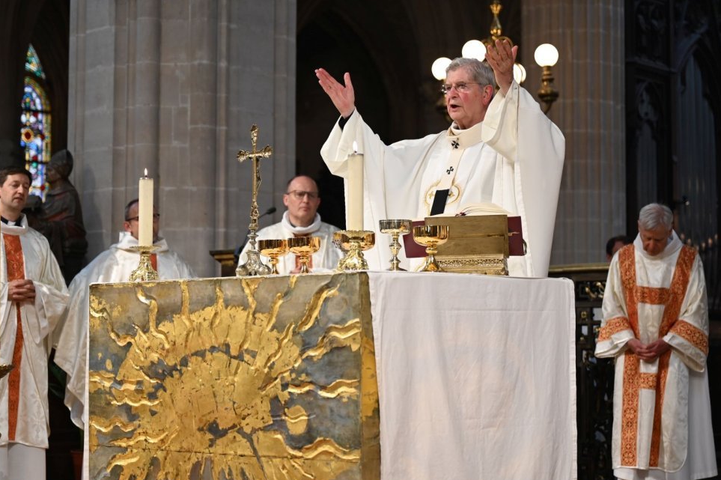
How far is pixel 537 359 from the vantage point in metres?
8.91

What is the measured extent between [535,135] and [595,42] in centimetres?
1668

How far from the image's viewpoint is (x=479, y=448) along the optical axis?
8368 mm

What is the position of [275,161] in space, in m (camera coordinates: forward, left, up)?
(19.11, 0.62, 0.58)

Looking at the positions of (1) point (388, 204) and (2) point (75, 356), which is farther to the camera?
(2) point (75, 356)

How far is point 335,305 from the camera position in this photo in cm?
786

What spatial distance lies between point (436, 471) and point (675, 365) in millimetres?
6710

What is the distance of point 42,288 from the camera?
15.0 m

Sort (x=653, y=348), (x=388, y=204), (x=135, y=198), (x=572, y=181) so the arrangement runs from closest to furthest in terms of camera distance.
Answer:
(x=388, y=204) → (x=653, y=348) → (x=135, y=198) → (x=572, y=181)

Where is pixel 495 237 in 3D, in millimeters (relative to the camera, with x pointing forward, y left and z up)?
(8813, -457, 8)

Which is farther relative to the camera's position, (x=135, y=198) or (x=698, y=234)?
(x=698, y=234)

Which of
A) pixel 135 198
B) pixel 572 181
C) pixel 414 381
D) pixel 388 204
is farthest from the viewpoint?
pixel 572 181

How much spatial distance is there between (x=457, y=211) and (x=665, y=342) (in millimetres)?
4481

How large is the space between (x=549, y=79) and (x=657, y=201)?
8.86m

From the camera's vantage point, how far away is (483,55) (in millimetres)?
19844

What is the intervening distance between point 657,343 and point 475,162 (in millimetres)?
4173

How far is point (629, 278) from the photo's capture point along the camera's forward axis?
15.0 metres

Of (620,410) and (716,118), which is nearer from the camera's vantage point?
(620,410)

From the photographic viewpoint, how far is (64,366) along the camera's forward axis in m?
15.7

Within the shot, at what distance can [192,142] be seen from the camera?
1865 centimetres

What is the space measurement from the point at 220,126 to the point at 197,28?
0.72 metres

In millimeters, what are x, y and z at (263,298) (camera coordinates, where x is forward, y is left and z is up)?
(8219, 305, -185)

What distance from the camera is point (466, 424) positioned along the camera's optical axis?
8297 millimetres
